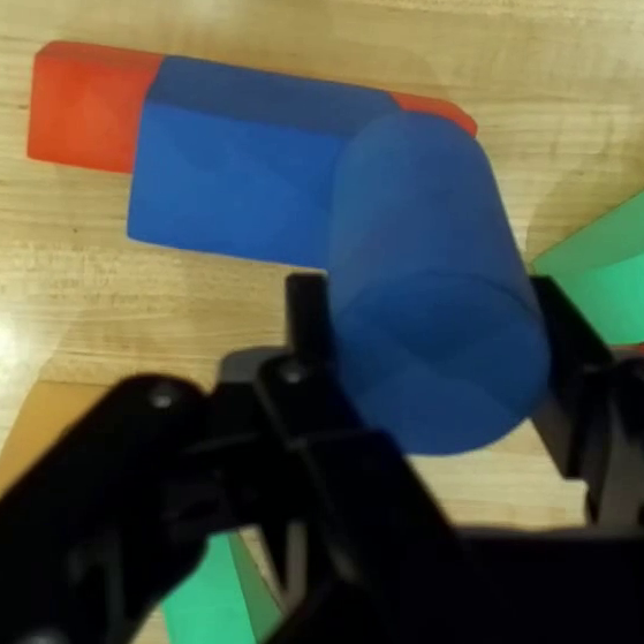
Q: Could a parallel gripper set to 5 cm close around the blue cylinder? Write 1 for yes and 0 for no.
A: 1
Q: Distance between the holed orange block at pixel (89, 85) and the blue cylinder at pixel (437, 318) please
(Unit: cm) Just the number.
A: 16.7
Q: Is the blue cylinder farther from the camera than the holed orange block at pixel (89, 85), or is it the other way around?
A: holed orange block
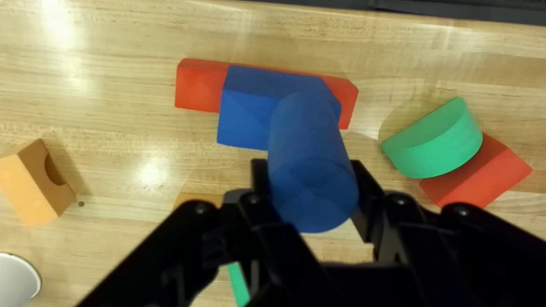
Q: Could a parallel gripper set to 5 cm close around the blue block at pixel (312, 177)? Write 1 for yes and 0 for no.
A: 1
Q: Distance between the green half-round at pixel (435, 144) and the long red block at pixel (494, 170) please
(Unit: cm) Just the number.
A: 6.1
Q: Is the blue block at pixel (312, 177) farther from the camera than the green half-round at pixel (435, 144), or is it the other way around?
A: green half-round
